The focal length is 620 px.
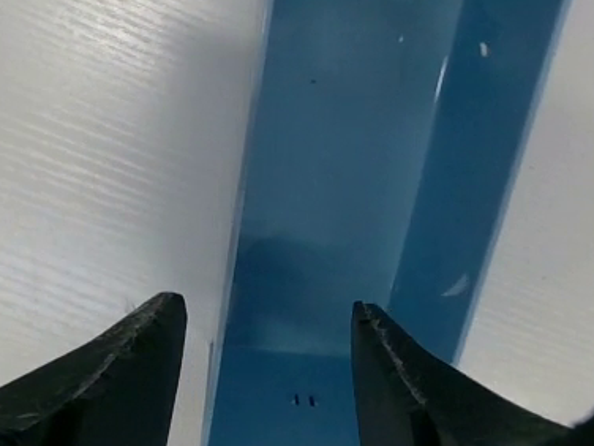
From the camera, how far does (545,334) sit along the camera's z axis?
26.9cm

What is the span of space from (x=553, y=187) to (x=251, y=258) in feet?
0.402

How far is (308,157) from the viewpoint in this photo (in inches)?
9.24

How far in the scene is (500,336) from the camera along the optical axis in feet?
0.877

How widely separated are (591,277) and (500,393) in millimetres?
65

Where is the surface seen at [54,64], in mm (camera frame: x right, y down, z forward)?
(-85, -55, 217)

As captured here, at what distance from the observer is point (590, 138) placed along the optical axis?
0.790ft

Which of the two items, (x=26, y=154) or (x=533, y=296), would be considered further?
(x=533, y=296)

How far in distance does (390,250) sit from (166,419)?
5.44 inches

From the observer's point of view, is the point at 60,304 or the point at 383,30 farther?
the point at 60,304

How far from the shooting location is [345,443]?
0.216 meters

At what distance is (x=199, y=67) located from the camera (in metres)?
0.221

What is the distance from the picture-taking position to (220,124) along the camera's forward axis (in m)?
0.228

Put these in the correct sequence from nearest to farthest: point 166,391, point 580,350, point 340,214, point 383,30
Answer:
point 166,391 → point 383,30 → point 340,214 → point 580,350

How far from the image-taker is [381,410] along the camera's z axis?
9.8cm

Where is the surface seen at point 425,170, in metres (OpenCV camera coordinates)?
(0.049, -0.020, 0.238)

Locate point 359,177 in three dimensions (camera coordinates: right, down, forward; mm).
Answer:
(24, -17, 239)

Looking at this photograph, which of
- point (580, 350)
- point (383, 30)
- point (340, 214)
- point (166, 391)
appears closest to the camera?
point (166, 391)

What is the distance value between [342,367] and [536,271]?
0.296 ft

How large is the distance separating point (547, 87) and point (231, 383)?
163 millimetres

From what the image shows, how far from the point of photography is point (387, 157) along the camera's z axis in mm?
237

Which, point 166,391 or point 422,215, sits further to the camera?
point 422,215

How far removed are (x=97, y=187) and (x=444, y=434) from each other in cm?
19.2
